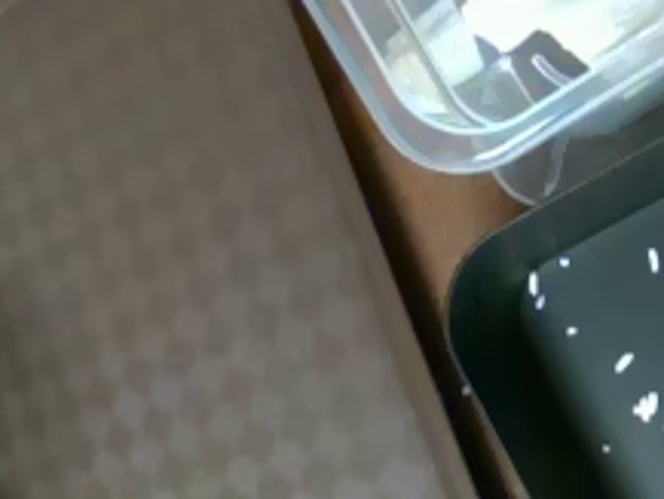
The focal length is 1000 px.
The spot at [491, 463] sits 29 centimeters from the camera.
The spot at [644, 50] sits 22 centimeters from the camera.
The spot at [497, 188] sits 29 centimeters from the camera.
The spot at [650, 1] sits 23 centimeters from the camera.
The spot at [163, 378] sits 34 centimeters from the camera.
The spot at [221, 289] sits 33 centimeters from the camera.
In this image, the depth of the spot at [561, 485] is roughly 26 centimeters.
The segment joining the spot at [561, 485] and the spot at [650, 1] has a length of 12 centimeters.
